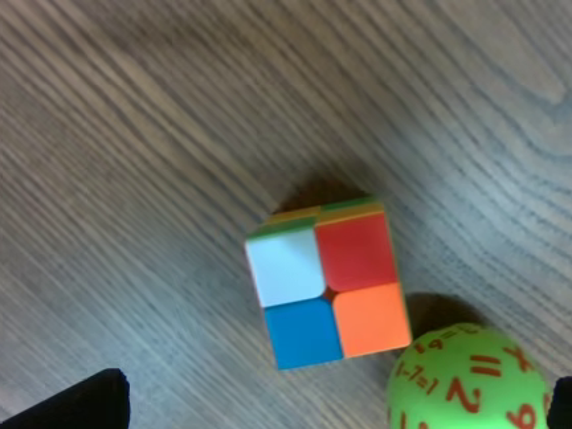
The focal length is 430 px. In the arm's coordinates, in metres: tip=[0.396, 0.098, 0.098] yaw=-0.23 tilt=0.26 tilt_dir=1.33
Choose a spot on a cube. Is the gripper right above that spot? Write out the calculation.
Cube: pixel (325, 281)
Spot straight below the gripper: (340, 306)
Error right in the image ≈ -0.005 m
Error up in the image ≈ 0.009 m
Image right, in the arm's axes = (cos(yaw), sin(yaw)) = (cos(-0.23), sin(-0.23)) = (0.974, -0.228)
Image up, in the arm's axes = (-sin(yaw), cos(yaw)) = (0.228, 0.974)
Move = error right · image right + error up · image up = -0.005 · (0.974, -0.228) + 0.009 · (0.228, 0.974) = (-0.003, 0.010) m
Goal = tip + move = (0.396, 0.098) + (-0.003, 0.010) = (0.393, 0.108) m
Length of the move = √((-0.003)² + 0.010²) = 0.010 m
Lined up (within 0.02 m)? 0.010 < 0.02, so yes
